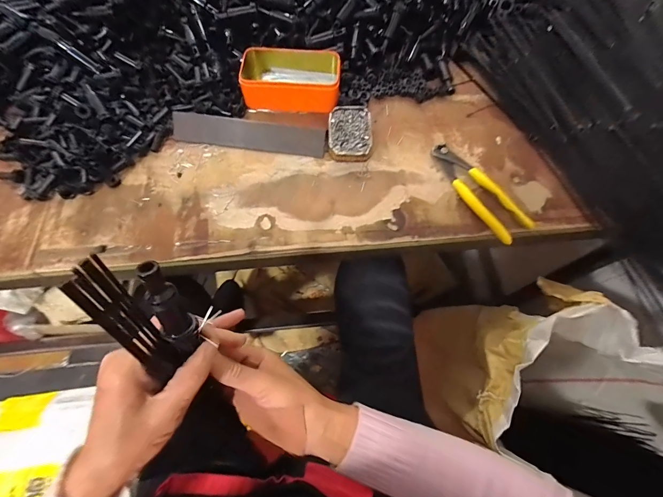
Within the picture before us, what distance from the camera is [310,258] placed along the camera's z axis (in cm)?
115.4

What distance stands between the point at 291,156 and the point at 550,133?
0.369 metres

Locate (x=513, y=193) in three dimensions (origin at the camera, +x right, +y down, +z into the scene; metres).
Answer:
(0.249, -0.076, 0.437)

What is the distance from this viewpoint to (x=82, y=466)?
0.226 meters

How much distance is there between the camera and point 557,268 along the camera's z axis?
73.5 cm

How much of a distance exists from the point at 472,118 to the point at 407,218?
0.679ft

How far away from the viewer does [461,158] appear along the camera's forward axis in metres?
0.458

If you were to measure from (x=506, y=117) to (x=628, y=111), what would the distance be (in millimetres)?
148

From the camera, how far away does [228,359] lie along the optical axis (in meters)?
0.272

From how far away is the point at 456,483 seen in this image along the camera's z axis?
0.289 metres

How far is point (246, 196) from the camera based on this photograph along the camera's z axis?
17.07 inches

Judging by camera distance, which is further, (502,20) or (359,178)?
(502,20)

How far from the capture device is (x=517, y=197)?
43.4cm

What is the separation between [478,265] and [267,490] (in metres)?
0.879

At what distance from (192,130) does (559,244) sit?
0.783 m

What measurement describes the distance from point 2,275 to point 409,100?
0.597 metres

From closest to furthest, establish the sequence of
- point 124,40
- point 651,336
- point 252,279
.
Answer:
point 651,336 → point 124,40 → point 252,279

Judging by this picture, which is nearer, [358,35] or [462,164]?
[462,164]

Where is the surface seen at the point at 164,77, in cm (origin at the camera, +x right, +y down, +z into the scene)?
(-24.8, -25.4, 47.4)

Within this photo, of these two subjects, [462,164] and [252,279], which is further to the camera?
[252,279]

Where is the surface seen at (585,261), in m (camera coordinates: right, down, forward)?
(0.514, 0.026, 0.646)

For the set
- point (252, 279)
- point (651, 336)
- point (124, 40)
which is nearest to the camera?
point (651, 336)

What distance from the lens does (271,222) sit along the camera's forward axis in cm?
41.6
